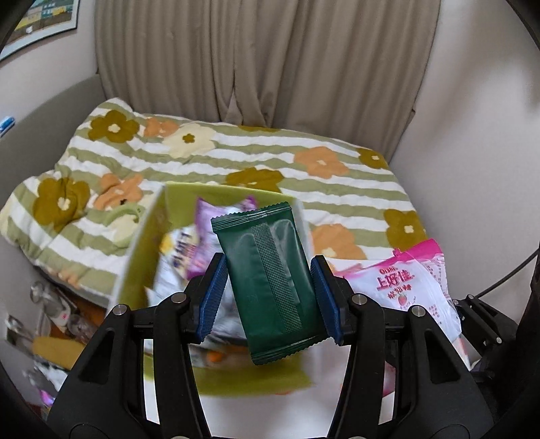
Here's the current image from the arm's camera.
how far away is the lime green box at pixel 145,243 from the camera in this shot
I'd estimate 28.3 centimetres.
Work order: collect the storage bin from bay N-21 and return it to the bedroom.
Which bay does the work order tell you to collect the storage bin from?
The work order says to collect the storage bin from bay N-21.
In three-dimensional space, how far apart are the dark green snack packet at pixel 270,280 and the lime green box at pixel 145,243?
Approximately 26.8 centimetres.
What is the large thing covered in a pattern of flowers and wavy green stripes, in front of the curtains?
It is a bed with a floral, striped cover.
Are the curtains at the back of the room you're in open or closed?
Closed
What is the distance between the spot at 295,103 and the spot at 105,217, measured point to point?
About 120.5 centimetres apart.
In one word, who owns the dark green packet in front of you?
Unknown
